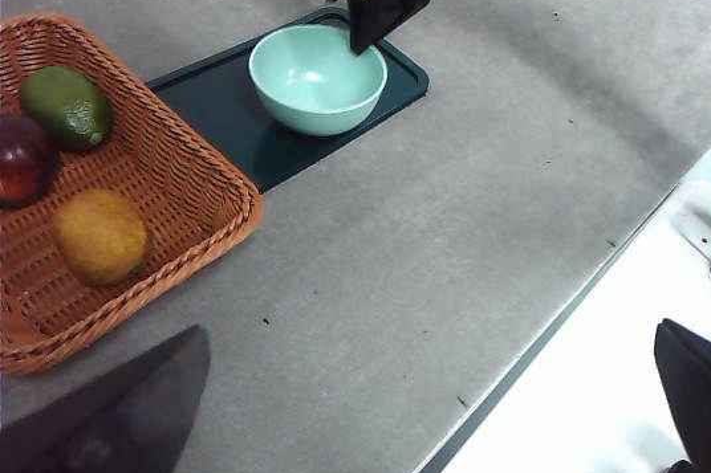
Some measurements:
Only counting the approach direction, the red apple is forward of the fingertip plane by 314 mm.
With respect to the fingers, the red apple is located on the left.
